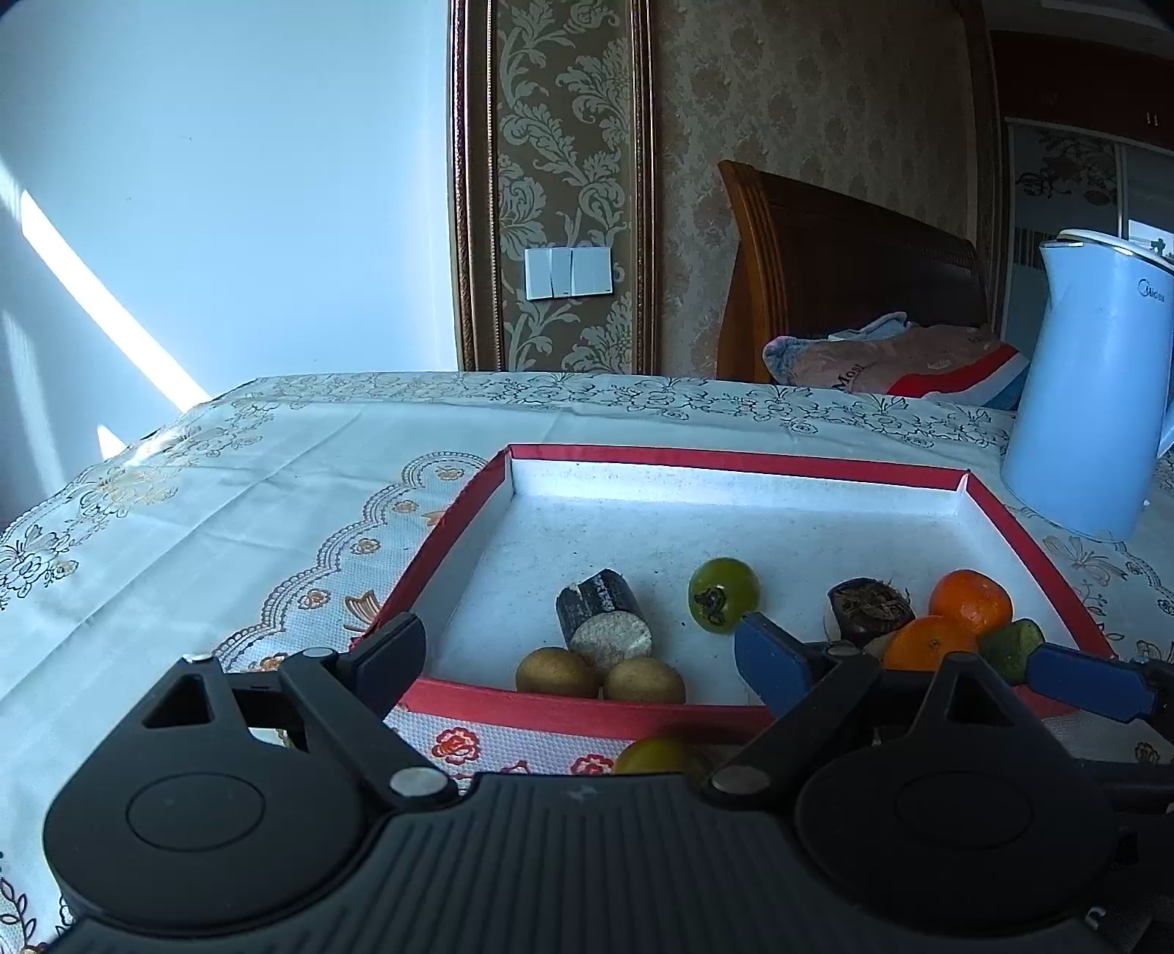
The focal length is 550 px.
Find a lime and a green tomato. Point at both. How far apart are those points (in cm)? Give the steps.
Lime: pixel (1017, 646), depth ≈ 16.1 cm
Green tomato: pixel (723, 583), depth ≈ 22.7 cm
Gap across the image ≈ 11.5 cm
Depth gap = 22.7 − 16.1 = 6.6 cm
Distance = √(gap across the image² + depth gap²) = √(11.5² + 6.6²) = 13.3 cm
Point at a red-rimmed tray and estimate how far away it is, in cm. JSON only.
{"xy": [566, 710], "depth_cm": 17.3}
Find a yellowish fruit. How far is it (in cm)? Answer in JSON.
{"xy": [654, 756], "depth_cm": 15.0}
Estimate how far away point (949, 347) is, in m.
1.275
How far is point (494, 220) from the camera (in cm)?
81.0
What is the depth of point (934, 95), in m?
1.473
